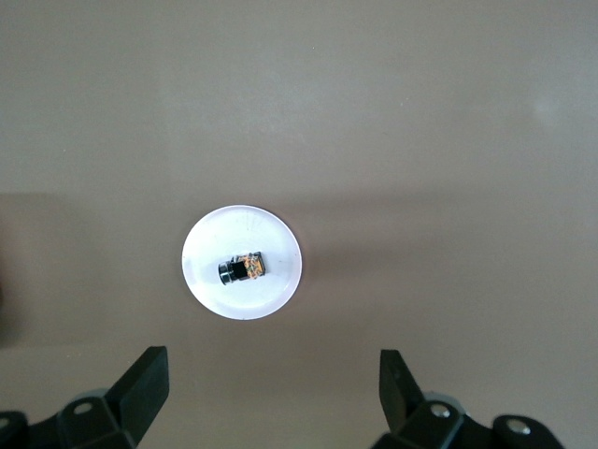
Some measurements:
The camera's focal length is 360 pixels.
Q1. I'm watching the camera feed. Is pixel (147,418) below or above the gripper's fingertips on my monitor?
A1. below

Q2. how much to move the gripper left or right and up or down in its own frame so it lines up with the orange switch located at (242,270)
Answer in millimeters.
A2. 74 to the left and 51 down

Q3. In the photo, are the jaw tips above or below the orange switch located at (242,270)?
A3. below

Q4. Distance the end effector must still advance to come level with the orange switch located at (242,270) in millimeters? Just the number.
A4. 377

